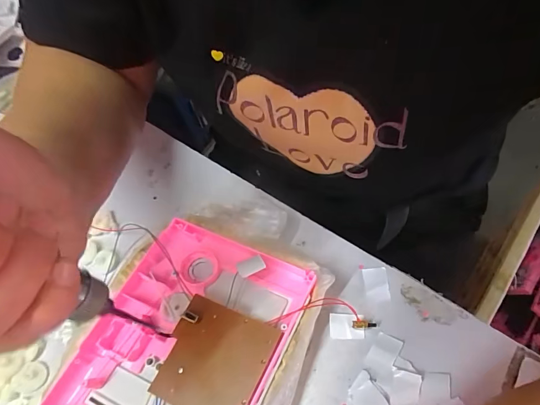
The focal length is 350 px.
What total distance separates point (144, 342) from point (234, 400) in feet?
0.271

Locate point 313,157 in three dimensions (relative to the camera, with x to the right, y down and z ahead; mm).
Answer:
(34, -33, 270)

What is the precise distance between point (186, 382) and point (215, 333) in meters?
0.036

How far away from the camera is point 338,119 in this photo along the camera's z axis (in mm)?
225

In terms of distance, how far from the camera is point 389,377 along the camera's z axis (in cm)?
24.8

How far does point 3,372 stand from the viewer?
0.979ft

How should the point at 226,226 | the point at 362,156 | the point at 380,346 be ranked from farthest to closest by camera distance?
the point at 226,226 > the point at 380,346 > the point at 362,156

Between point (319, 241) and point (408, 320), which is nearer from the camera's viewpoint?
point (408, 320)

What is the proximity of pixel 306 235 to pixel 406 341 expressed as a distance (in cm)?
12.8

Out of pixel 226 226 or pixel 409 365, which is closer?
pixel 409 365

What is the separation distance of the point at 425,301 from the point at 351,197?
12.8cm

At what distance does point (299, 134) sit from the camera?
0.821ft

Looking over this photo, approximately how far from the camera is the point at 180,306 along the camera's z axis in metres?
0.283

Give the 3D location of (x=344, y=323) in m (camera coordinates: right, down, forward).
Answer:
(0.062, 0.101, 0.278)

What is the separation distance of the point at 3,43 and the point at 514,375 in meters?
0.652

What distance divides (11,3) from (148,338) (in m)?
0.502

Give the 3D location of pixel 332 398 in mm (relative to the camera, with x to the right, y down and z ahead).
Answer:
(48, 149, 252)

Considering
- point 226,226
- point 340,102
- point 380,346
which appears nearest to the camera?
point 340,102

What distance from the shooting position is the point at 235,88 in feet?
0.814

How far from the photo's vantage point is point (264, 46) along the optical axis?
0.229 meters

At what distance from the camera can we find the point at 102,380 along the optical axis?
258 mm

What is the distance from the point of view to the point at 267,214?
12.33 inches

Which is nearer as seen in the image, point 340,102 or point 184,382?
point 340,102
